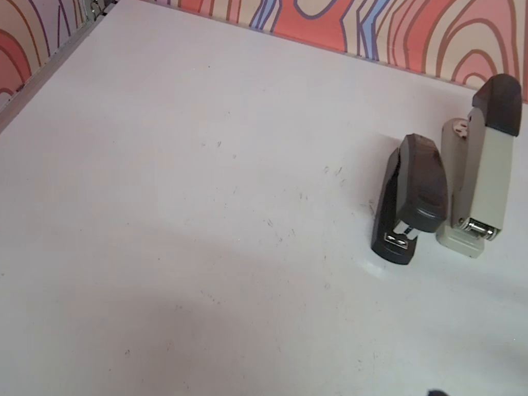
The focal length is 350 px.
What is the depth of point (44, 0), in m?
0.365
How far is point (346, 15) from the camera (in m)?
0.400
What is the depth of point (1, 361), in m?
0.191
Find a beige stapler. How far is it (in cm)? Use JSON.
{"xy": [478, 139], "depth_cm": 27.5}
